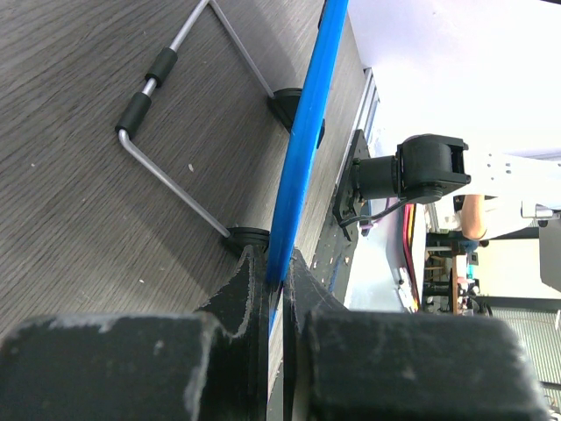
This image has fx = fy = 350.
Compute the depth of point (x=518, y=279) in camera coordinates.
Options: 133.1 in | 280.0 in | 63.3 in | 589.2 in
133.1 in
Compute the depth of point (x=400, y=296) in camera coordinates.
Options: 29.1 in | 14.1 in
29.1 in
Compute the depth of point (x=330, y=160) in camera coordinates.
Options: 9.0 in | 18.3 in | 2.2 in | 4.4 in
18.3 in
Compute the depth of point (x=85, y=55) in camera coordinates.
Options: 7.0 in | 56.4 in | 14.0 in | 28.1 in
7.0 in
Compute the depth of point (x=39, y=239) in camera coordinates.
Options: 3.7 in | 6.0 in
6.0 in
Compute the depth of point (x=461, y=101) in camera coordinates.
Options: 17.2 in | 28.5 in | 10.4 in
28.5 in
